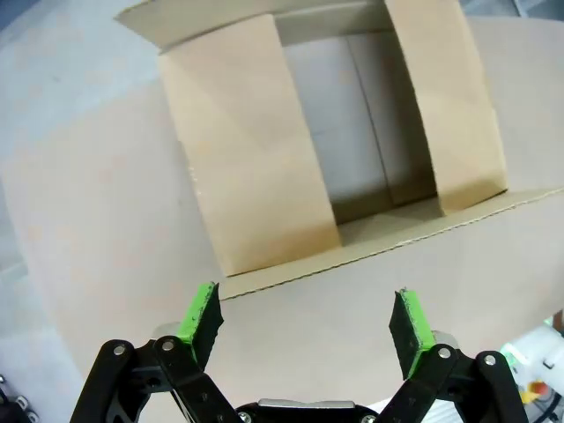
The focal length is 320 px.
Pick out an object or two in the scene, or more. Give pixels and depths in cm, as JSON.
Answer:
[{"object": "box", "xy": [353, 149], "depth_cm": 41.0}]

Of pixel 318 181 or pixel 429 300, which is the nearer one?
pixel 318 181

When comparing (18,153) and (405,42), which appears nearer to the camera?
(405,42)

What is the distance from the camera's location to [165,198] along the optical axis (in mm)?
411

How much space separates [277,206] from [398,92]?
0.247 meters

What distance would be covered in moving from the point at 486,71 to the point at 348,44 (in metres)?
0.236

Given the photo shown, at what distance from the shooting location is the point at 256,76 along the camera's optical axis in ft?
0.923

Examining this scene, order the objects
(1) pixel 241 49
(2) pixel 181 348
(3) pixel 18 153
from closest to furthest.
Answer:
(2) pixel 181 348, (1) pixel 241 49, (3) pixel 18 153

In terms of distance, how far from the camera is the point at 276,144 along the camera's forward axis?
0.298m

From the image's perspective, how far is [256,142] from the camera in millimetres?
298

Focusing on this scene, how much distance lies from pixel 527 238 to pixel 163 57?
1.989ft

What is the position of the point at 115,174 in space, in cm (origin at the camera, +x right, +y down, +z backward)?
(-23.2, -5.9, -40.2)

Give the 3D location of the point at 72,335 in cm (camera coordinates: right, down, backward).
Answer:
(-35.9, 20.4, -43.8)

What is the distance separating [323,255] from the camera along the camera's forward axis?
303mm

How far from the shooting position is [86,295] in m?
0.428

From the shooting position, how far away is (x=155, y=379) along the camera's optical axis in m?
0.093

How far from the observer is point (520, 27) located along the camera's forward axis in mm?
386

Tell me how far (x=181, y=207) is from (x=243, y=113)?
178 millimetres
